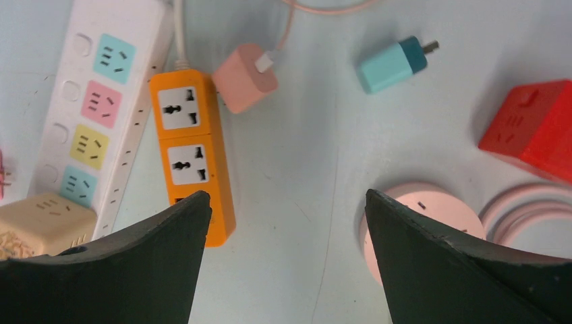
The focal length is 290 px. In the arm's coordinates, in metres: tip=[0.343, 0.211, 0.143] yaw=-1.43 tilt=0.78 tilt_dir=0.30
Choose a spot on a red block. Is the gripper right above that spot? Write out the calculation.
Red block: at (527, 138)
Going straight down, the gripper lands at: (307, 165)
Gap right in the picture ≈ 0.156 m
Gap up in the picture ≈ 0.028 m
Picture right, in the arm's axes = (cos(yaw), sin(yaw)) = (cos(-1.43), sin(-1.43)) = (0.140, -0.990)
Picture up, in the arm's axes = (-sin(yaw), cos(yaw)) = (0.990, 0.140)
Move = gap right × picture right + gap up × picture up = 0.156 × (0.140, -0.990) + 0.028 × (0.990, 0.140) = (0.050, -0.151) m
Goal = tip + move = (0.343, 0.211) + (0.050, -0.151) = (0.393, 0.060) m
Distance to move = √(0.050² + (-0.151)²) = 0.159 m
Lined up (within 0.02 m)? 0.159 ≥ 0.02, so no
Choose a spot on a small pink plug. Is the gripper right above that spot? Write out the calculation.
Small pink plug: at (245, 84)
Going straight down, the gripper lands at: (307, 165)
Gap right in the picture ≈ -0.047 m
Gap up in the picture ≈ 0.068 m
Picture right, in the arm's axes = (cos(yaw), sin(yaw)) = (cos(-1.43), sin(-1.43)) = (0.140, -0.990)
Picture up, in the arm's axes = (-sin(yaw), cos(yaw)) = (0.990, 0.140)
Move = gap right × picture right + gap up × picture up = -0.047 × (0.140, -0.990) + 0.068 × (0.990, 0.140) = (0.061, 0.056) m
Goal = tip + move = (0.343, 0.211) + (0.061, 0.056) = (0.404, 0.267) m
Distance to move = √(0.061² + 0.056²) = 0.083 m
Lined up (within 0.02 m)? 0.083 ≥ 0.02, so no
